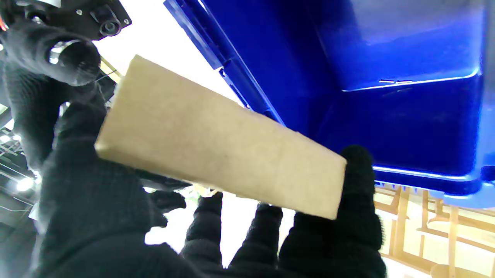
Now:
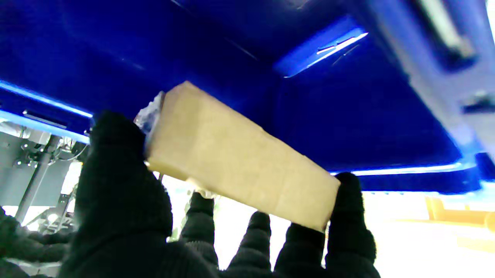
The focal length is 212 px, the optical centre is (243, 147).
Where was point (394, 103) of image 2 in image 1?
[428, 131]
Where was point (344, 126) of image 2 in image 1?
[384, 137]
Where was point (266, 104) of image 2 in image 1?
[320, 102]
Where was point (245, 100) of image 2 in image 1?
[310, 91]
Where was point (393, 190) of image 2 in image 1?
[409, 185]
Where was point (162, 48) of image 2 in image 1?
[279, 23]
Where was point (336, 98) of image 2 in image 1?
[382, 117]
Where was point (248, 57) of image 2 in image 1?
[323, 61]
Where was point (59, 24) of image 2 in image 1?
out of view
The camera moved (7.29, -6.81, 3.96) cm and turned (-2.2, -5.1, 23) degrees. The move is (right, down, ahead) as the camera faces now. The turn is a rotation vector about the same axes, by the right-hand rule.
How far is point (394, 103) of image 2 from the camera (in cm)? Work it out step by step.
Match in image 1: (428, 131)
Lens distortion: small
Without the rotation = (428, 131) rotated by (2.2, 5.1, -23) degrees = (440, 39)
Disparity in y = 39 - 103 = -64 px
Pixels from centre = 39 - 147 = -108 px
Depth = (focal length × move down - pixels from centre × move ahead) / disparity = (212 × (-6.81) - (-108) × 3.96) / (-64) = (-1443.72 - (-427.68)) / (-64) = -1016.04 / (-64) = 15.9 cm
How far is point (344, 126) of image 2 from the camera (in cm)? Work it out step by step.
Match in image 1: (384, 137)
Lens distortion: small
Without the rotation = (384, 137) rotated by (2.2, 5.1, -23) degrees = (395, 66)
Disparity in y = 66 - 126 = -60 px
Pixels from centre = 66 - 147 = -81 px
Depth = (focal length × move down - pixels from centre × move ahead) / disparity = (212 × (-6.81) - (-81) × 3.96) / (-60) = (-1443.72 - (-320.76)) / (-60) = -1122.96 / (-60) = 18.7 cm
